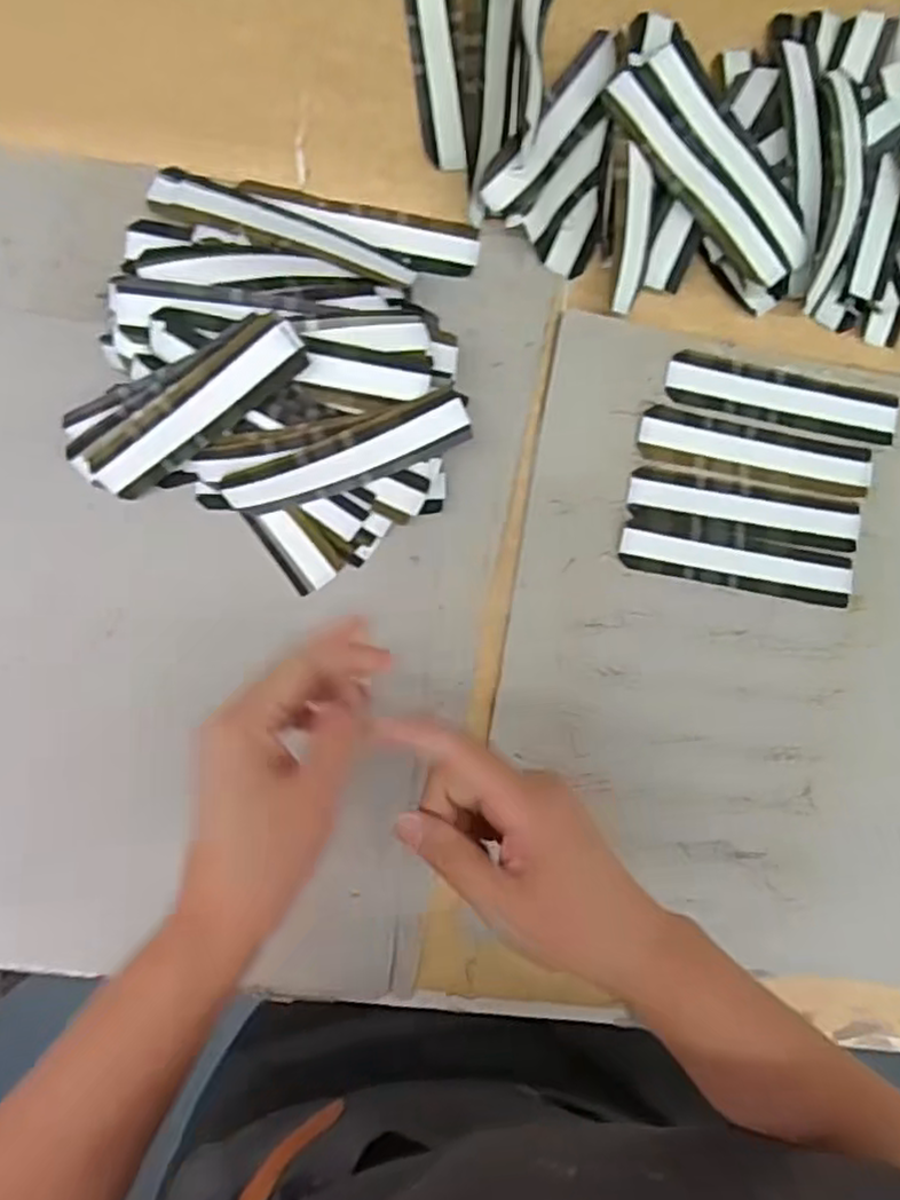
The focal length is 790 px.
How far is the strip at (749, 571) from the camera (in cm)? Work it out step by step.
Endpoints: (619, 544), (852, 590)
Physical size ≈ 14.3 cm
Apparent size = sqrt((852 - 619)^2 + (590 - 544)^2) = 237 px
Distance from the camera = focal length * physical size / apparent size = 790 * 14.3 / 237 = 47.7 cm
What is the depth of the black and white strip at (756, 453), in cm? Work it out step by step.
Endpoints: (641, 423), (871, 472)
Physical size ≈ 14.2 cm
Apparent size = sqrt((871 - 641)^2 + (472 - 423)^2) = 235 px
Distance from the camera = focal length * physical size / apparent size = 790 * 14.2 / 235 = 47.7 cm
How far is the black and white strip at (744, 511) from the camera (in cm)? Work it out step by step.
Endpoints: (629, 485), (858, 531)
Physical size ≈ 14.2 cm
Apparent size = sqrt((858 - 629)^2 + (531 - 485)^2) = 234 px
Distance from the camera = focal length * physical size / apparent size = 790 * 14.2 / 234 = 47.9 cm
